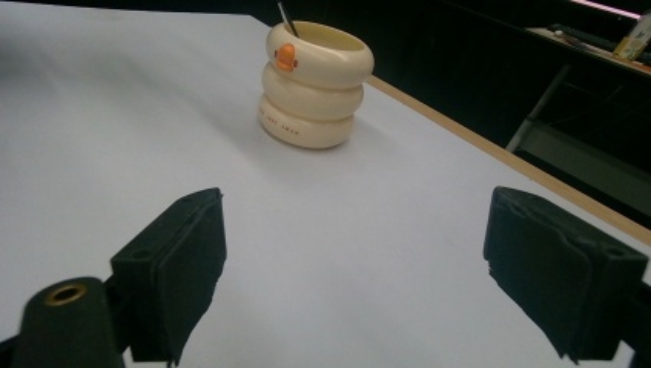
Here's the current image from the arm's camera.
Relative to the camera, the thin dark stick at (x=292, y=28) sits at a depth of 311 millimetres.
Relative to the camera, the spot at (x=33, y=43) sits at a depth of 366 millimetres.
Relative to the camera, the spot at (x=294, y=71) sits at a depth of 285 millimetres.
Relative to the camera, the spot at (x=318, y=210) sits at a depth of 270 millimetres.
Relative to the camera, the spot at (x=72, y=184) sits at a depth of 229 millimetres.
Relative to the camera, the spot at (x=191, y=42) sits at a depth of 486 millimetres.
